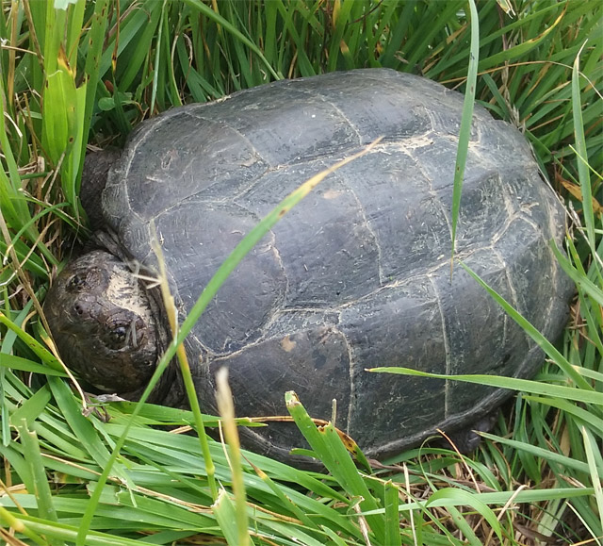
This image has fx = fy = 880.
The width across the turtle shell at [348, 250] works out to 24.4 cm.
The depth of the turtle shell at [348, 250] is 51.9 cm.
